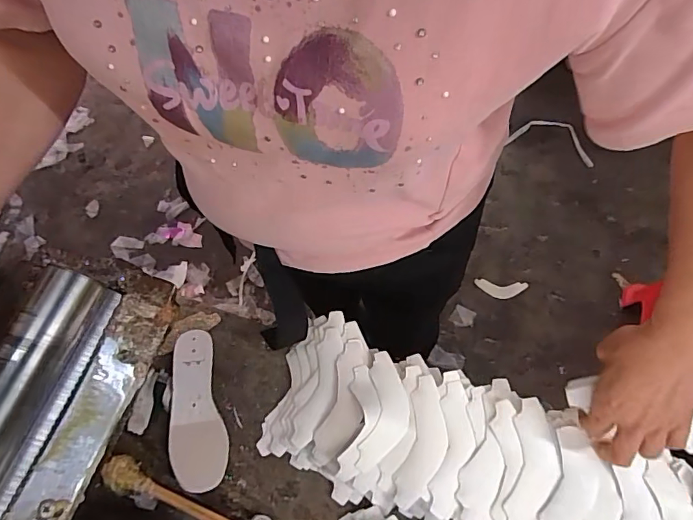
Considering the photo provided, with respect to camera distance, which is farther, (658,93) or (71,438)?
(71,438)

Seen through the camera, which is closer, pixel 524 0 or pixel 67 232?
pixel 524 0

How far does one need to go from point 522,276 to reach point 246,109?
117.4 centimetres

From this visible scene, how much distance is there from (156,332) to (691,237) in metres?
0.364

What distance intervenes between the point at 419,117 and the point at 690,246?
0.739 feet

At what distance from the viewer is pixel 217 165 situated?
289 mm

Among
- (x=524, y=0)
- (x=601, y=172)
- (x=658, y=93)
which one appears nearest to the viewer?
(x=524, y=0)

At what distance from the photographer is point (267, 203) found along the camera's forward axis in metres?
0.302

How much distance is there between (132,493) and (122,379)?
20.6cm

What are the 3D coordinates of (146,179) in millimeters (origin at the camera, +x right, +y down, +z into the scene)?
(-639, -260, 1469)

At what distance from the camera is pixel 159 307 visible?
1.050 ft

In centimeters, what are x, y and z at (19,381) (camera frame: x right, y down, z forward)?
(-18.5, 6.8, 26.8)

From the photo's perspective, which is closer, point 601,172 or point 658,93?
point 658,93

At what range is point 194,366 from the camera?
1.664 ft

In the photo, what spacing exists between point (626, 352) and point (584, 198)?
1.141 m

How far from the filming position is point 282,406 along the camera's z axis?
494 mm

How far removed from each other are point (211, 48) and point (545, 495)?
458 mm

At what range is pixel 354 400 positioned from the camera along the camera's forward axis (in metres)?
0.466

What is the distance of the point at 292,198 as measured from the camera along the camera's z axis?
0.291 m

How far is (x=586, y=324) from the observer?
1.211 m

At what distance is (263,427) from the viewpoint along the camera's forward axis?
1.605ft

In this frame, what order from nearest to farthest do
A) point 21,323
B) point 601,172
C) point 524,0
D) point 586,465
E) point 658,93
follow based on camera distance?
point 524,0 → point 658,93 → point 21,323 → point 586,465 → point 601,172

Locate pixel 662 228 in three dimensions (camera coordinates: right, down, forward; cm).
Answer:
(90.2, -9.1, 131.5)
